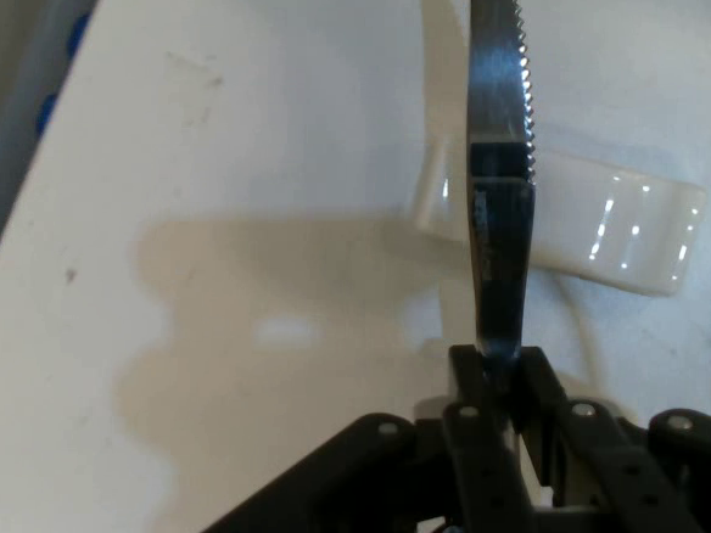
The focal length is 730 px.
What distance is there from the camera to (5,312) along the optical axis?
0.243 m

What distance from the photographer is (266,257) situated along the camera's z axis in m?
0.233

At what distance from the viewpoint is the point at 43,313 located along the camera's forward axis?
0.793ft

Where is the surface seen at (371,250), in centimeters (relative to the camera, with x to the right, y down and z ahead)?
(0.5, -0.5, 22.9)

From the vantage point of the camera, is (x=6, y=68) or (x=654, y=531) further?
(x=6, y=68)

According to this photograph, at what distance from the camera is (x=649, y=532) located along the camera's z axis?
93 mm

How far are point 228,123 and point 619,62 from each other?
0.121 m

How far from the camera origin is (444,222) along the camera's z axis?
8.46 inches

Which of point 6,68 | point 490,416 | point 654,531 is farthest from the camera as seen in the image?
point 6,68

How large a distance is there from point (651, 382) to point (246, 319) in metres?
0.124

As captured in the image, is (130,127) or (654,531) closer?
(654,531)

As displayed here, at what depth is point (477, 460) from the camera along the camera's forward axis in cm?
11.4

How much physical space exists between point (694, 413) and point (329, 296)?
11.8 centimetres

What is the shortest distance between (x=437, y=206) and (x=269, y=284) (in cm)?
5.9

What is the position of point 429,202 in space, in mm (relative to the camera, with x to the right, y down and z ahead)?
(22, -19, 215)

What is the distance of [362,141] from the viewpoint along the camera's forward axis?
229mm

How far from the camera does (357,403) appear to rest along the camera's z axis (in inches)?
9.06

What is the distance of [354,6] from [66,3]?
427 mm

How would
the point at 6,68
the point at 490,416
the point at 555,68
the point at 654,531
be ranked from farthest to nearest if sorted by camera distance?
1. the point at 6,68
2. the point at 555,68
3. the point at 490,416
4. the point at 654,531

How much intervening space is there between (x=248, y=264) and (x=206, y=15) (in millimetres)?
80

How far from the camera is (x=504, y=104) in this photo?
147 millimetres

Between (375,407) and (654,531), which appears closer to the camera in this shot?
(654,531)

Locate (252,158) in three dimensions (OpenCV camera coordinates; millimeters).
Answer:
(-33, -34, 233)
